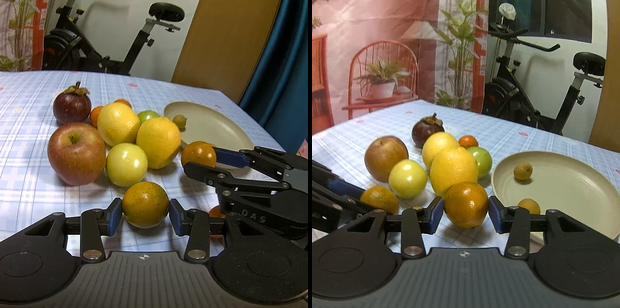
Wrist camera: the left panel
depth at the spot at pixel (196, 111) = 373 millimetres
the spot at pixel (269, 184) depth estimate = 130 millimetres
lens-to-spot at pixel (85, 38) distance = 916 millimetres
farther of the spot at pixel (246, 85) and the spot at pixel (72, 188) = The spot at pixel (246, 85)
